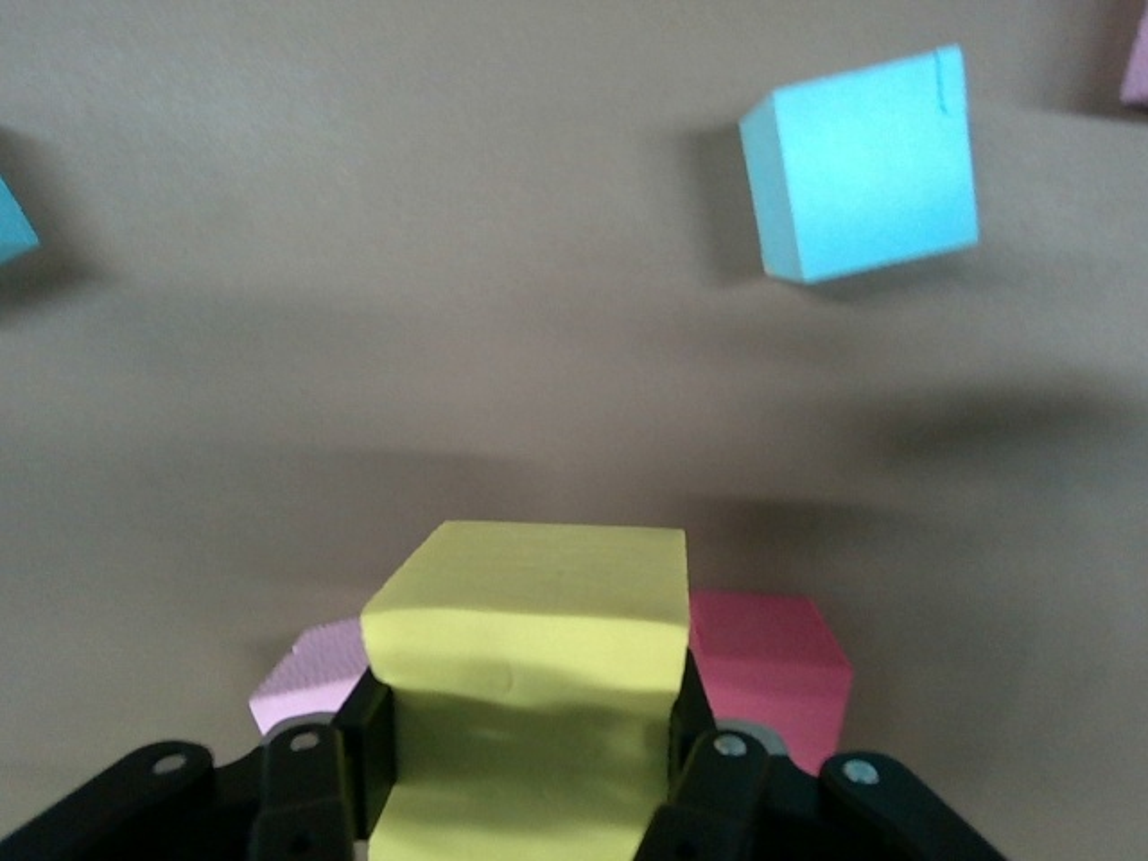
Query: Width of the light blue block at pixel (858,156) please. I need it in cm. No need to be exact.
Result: 8 cm
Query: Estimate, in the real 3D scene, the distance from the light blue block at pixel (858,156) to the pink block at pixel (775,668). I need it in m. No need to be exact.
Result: 0.19 m
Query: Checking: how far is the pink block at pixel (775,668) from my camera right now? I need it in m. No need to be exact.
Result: 0.27 m
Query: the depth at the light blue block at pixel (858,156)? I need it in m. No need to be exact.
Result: 0.22 m
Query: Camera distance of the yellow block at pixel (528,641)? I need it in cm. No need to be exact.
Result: 13 cm
